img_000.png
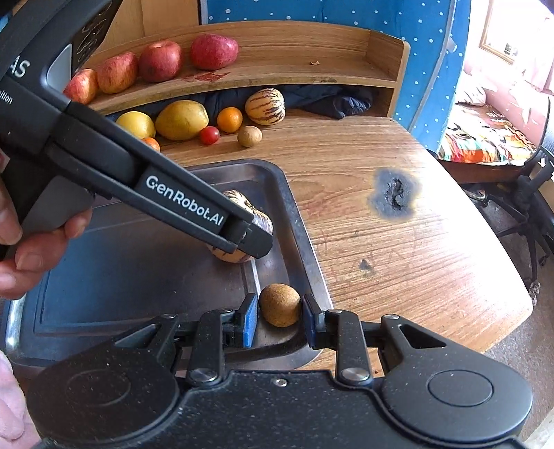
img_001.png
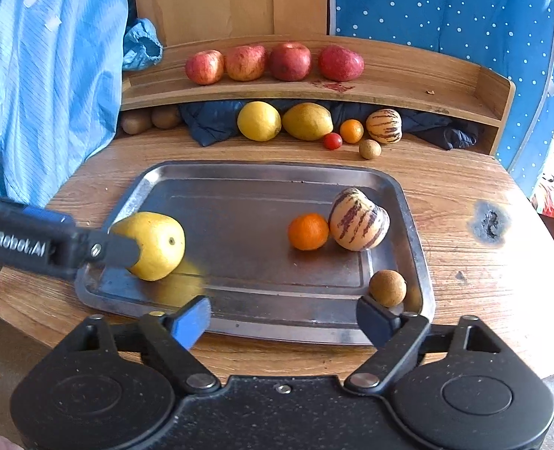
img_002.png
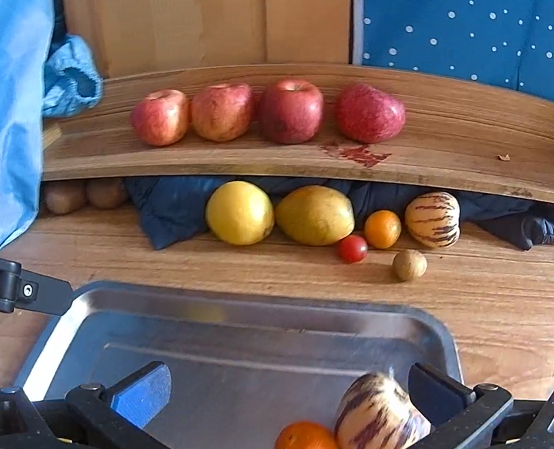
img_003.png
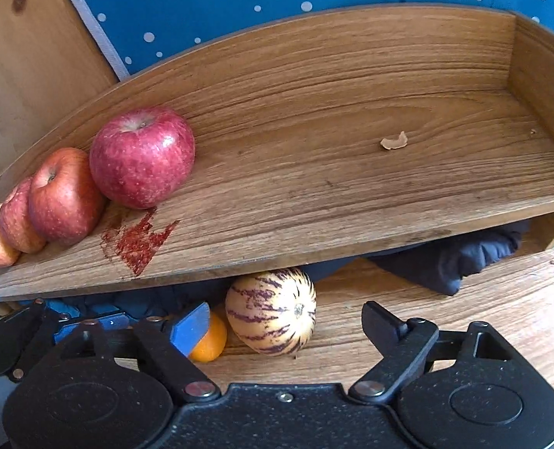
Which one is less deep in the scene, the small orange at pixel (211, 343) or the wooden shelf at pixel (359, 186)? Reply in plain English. the wooden shelf
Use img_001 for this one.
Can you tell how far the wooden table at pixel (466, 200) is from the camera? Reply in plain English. Maybe 27.5 centimeters.
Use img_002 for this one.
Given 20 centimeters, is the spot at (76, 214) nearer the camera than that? no
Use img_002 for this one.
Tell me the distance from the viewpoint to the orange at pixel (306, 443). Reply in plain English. I'd say 15.7 centimeters.
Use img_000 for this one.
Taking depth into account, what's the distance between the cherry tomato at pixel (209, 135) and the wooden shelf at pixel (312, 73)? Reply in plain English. approx 16.2 centimeters
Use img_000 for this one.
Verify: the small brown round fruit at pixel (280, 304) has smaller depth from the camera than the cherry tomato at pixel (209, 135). yes
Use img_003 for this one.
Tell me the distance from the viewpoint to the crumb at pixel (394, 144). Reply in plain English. I'd estimate 14.1 centimeters.
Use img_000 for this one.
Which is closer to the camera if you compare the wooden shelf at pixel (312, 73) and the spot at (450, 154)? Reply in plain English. Going with the wooden shelf at pixel (312, 73).
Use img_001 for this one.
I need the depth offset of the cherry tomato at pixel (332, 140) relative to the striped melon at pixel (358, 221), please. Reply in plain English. That's about 14.1 centimeters.
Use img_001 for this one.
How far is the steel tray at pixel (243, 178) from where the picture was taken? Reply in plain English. That's 30.8 centimeters.
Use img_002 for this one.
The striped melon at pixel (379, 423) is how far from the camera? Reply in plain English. That's 15.0 centimeters.
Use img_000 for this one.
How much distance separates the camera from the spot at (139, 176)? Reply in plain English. Looks like 6.8 centimeters.
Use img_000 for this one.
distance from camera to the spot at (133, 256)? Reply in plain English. Somewhere near 19.5 centimeters.
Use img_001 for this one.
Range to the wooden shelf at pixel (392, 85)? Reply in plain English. It's roughly 37.6 centimeters from the lens.
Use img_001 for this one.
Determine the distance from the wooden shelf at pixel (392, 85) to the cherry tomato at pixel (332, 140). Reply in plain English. Estimated: 16.1 centimeters.
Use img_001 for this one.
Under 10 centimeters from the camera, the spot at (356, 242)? no
